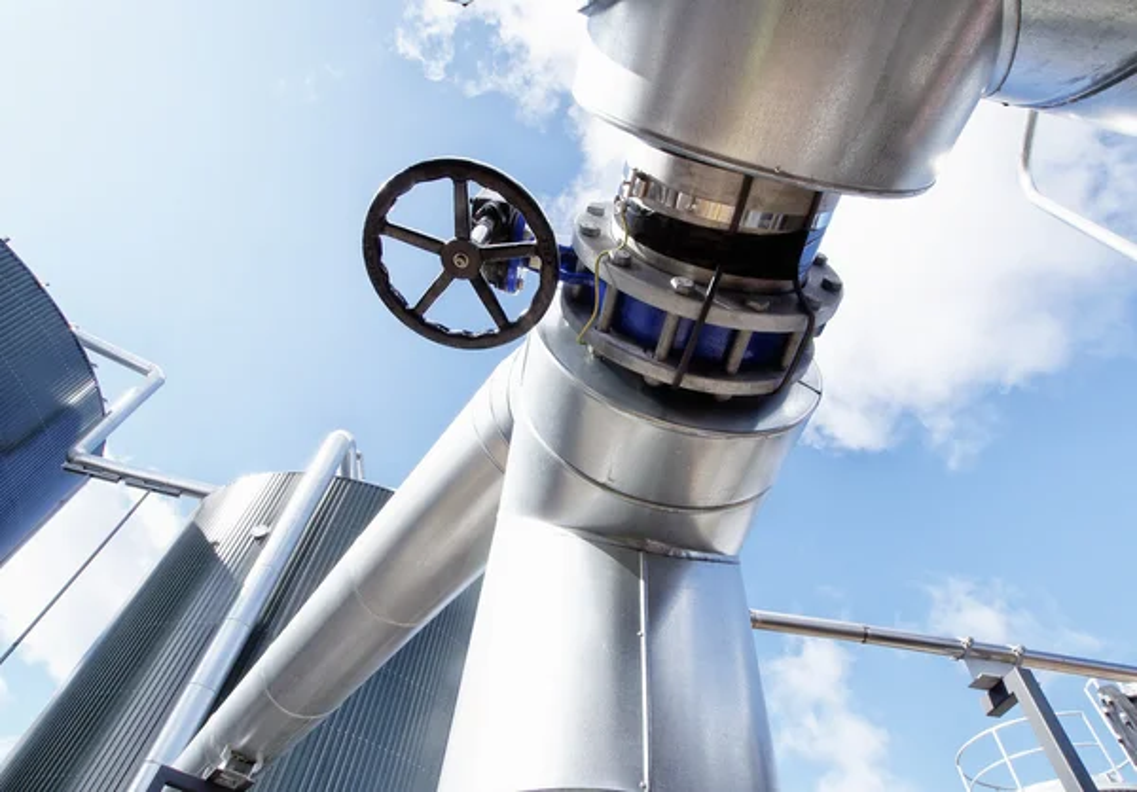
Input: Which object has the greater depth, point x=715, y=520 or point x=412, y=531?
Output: point x=412, y=531
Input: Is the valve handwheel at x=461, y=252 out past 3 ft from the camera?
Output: yes
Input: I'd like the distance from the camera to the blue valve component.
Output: around 4.0 ft
